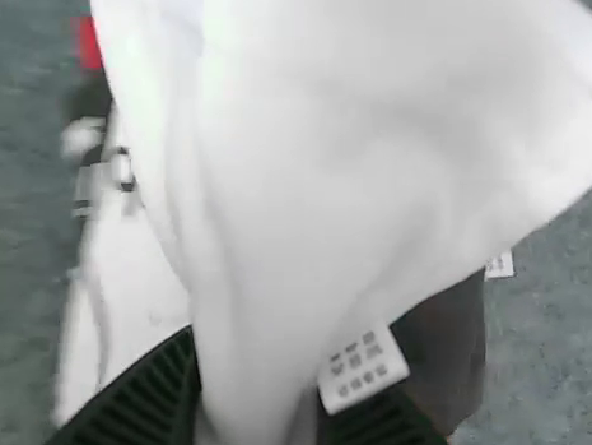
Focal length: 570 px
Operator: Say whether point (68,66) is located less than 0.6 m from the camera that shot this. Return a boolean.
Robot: true
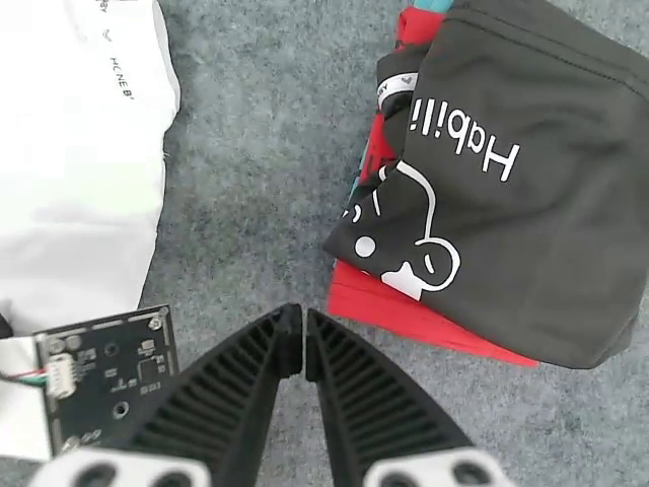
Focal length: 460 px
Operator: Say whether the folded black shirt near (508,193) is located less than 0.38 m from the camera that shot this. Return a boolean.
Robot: true
